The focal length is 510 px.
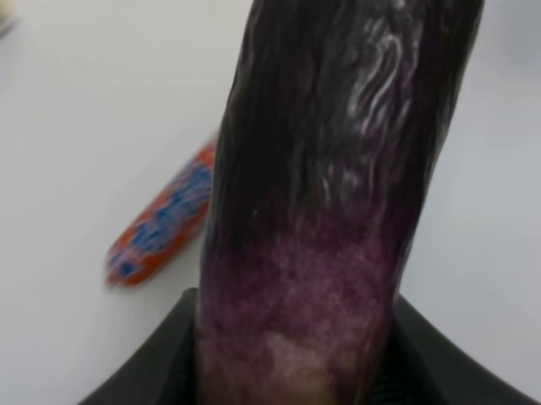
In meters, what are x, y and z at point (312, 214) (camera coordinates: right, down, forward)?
(0.006, 0.002, 0.077)

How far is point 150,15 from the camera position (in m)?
0.297

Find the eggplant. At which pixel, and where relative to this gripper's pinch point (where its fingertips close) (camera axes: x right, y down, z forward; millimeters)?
[330,186], offset (5, -30, -44)

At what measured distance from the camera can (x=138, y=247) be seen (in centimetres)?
27.2

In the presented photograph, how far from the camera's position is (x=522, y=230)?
27.8 cm

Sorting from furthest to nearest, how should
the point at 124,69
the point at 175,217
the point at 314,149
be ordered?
the point at 124,69 → the point at 175,217 → the point at 314,149

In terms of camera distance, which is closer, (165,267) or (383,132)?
(383,132)

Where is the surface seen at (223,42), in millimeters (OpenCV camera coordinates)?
(-28, -91, 292)

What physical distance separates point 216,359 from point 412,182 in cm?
4.3

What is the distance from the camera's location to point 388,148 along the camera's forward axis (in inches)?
3.06

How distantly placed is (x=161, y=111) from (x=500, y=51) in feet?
0.618

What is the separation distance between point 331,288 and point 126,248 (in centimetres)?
21.4

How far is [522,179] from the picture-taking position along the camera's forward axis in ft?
0.909

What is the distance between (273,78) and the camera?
78 millimetres

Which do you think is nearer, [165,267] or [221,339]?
[221,339]

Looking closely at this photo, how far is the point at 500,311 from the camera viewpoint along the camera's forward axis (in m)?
0.280

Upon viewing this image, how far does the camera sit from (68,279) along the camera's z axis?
30.6 cm
